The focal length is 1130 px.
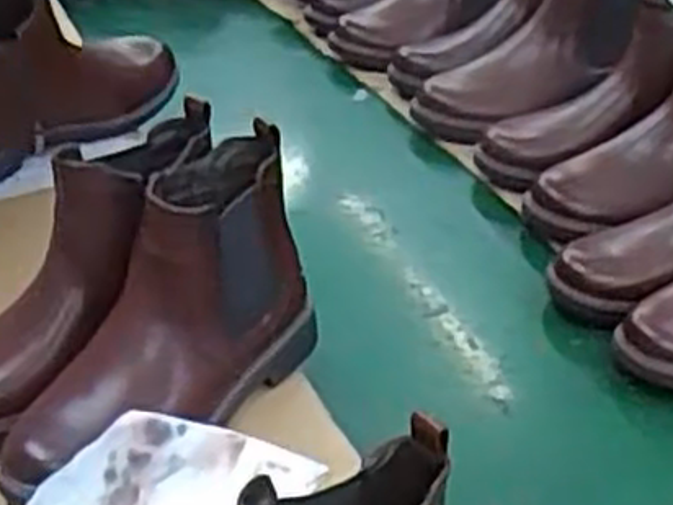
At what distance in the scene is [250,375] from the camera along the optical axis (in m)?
0.763

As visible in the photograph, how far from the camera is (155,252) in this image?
71.4 centimetres

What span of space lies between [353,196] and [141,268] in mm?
430

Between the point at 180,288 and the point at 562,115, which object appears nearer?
the point at 180,288

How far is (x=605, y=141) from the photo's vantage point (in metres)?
1.028

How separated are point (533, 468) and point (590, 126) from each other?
0.404 meters

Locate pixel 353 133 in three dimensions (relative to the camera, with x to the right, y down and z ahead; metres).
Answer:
(0.020, -0.122, 1.202)

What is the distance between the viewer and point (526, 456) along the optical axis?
0.772m

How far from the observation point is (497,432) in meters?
0.797

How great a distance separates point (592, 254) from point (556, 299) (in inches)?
1.95

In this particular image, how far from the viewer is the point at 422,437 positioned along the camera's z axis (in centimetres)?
53.0

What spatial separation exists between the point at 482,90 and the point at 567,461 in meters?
0.481

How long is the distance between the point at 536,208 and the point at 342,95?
324mm

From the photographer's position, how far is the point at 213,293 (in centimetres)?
71.8

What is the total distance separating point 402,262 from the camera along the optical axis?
1.019 meters

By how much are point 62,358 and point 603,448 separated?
37.3 centimetres

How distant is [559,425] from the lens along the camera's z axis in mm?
799

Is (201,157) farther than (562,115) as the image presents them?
No

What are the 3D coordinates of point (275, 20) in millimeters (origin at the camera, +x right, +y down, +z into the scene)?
(-70, -276, 1404)

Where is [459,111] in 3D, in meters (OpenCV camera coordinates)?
(0.125, -0.138, 1.143)
